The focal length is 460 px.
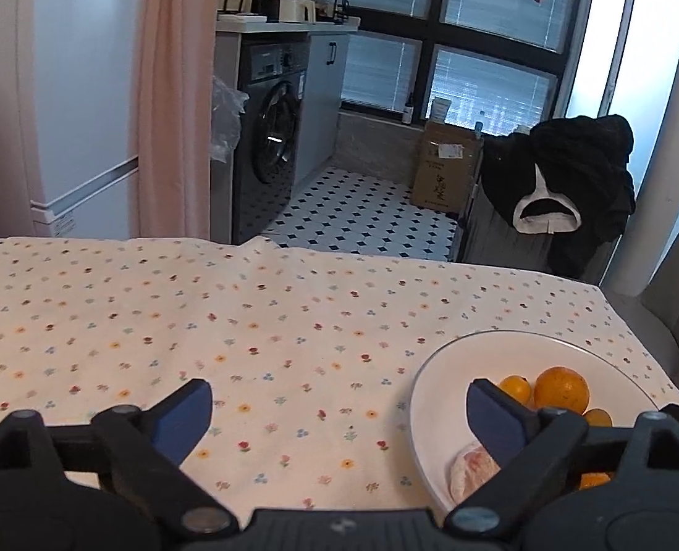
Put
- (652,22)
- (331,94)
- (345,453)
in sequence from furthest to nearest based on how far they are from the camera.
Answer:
(331,94) → (652,22) → (345,453)

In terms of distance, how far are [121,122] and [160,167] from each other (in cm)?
17.8

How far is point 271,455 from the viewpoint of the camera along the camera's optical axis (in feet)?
0.872

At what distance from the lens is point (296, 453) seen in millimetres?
267

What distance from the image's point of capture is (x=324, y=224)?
2.190 meters

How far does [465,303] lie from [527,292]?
9.2cm

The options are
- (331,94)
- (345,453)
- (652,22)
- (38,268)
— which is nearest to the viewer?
(345,453)

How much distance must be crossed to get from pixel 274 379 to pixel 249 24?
1386 mm

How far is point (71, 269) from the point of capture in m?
0.390

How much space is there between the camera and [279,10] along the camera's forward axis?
5.515 ft

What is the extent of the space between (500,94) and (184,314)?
2.656 meters

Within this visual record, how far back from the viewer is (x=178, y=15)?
939mm

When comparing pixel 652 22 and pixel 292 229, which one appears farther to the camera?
pixel 292 229

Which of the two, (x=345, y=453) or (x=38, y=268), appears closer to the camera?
(x=345, y=453)

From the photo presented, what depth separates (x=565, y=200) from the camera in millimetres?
1067

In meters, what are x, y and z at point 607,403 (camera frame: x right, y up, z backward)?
(0.204, -0.098, -0.299)

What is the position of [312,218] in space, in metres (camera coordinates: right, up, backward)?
(-0.129, 0.276, -2.224)

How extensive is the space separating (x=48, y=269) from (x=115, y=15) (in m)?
0.730

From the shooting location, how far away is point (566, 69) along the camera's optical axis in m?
2.218

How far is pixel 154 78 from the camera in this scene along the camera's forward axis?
990 mm

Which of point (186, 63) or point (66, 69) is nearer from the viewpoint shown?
point (66, 69)

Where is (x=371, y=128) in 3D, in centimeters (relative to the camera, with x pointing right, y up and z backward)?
(19.4, 89.0, -268.9)

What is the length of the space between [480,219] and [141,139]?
92.9 centimetres
